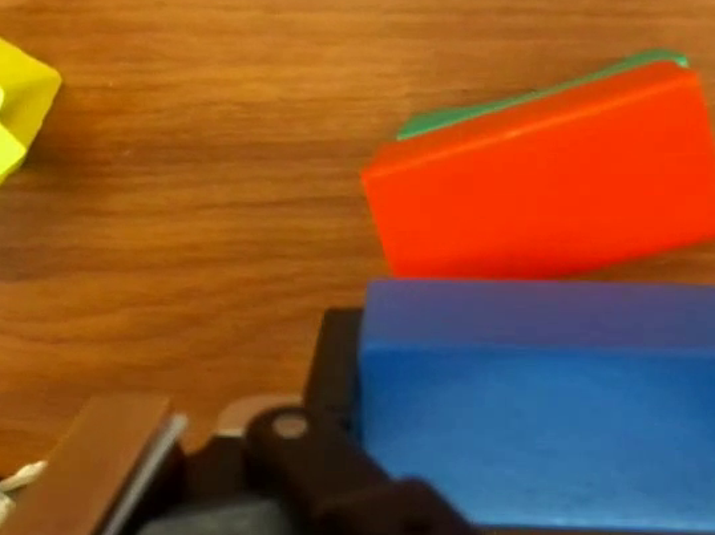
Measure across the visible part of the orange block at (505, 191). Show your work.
Real size ≈ 6.0 cm
Opposite edges: (376, 226), (713, 136)
Size in pixels = √((713 - 376)² + (226 - 136)²) = 349 px
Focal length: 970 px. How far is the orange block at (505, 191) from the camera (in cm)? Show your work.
Distance from the camera = focal length · real size / size in pixels = 970 · 6.0 / 349 = 16.7 cm
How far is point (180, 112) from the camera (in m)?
0.238
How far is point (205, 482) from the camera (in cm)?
11.8
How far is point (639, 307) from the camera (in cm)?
15.4
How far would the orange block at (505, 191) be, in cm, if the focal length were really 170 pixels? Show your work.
Distance from the camera = focal length · real size / size in pixels = 170 · 6.0 / 349 = 2.9 cm
